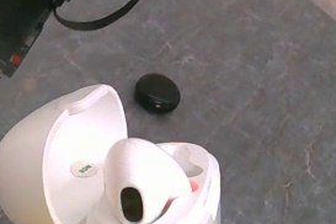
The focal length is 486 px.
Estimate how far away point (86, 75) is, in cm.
51.4
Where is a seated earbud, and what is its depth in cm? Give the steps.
Pixel: (138, 192)
Edges: (112, 146), (164, 210)
Span in pixels = sqrt((164 - 112)^2 + (210 - 146)^2) = 82 px
Real span ≈ 1.3 cm
Distance from the camera = focal length * real span / span in pixels = 486 * 1.3 / 82 = 7.7 cm
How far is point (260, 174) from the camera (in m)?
0.497
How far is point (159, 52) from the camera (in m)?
0.585
